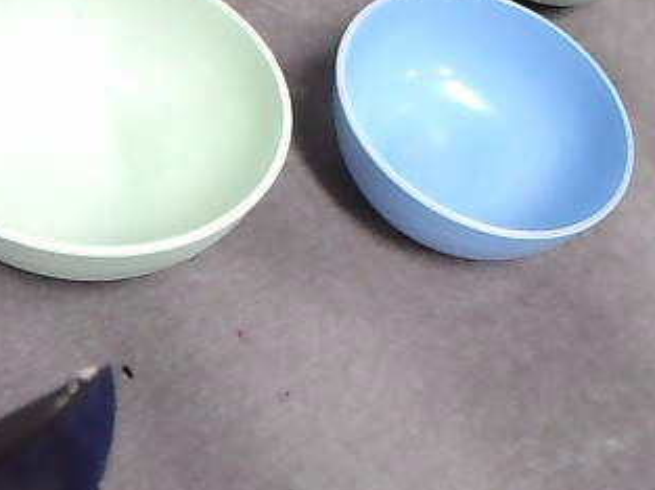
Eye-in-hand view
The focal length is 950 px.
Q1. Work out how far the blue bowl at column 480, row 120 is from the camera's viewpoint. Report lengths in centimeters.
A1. 45.5 cm.

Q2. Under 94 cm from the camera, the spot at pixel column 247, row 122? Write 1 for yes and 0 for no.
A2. 1

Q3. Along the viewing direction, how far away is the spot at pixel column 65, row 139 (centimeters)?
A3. 39.5 cm.

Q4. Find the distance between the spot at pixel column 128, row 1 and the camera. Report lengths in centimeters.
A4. 39.3 cm.

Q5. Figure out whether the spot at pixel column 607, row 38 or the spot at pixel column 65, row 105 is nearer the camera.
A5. The spot at pixel column 65, row 105.

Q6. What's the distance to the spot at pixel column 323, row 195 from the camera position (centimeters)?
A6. 42.2 cm.

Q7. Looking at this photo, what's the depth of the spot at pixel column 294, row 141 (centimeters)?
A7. 43.6 cm.

